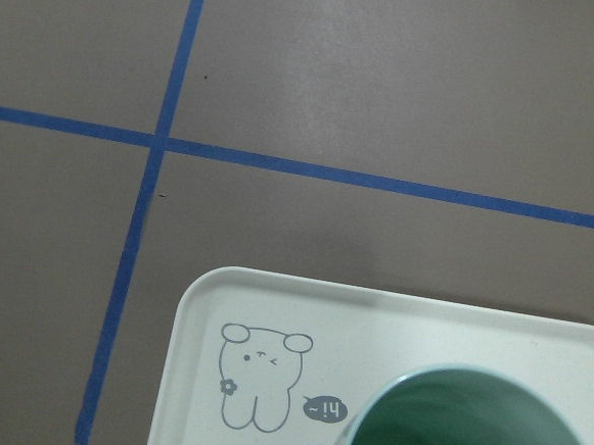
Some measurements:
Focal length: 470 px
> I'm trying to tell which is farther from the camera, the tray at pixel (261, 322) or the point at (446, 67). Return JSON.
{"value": "point at (446, 67)"}
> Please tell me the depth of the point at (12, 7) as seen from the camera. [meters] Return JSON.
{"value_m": 0.344}
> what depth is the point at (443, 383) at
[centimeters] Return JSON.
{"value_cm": 17.8}
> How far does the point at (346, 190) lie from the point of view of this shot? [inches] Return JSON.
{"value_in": 13.4}
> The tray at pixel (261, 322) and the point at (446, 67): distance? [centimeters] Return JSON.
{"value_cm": 24.2}
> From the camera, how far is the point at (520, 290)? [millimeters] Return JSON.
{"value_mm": 338}
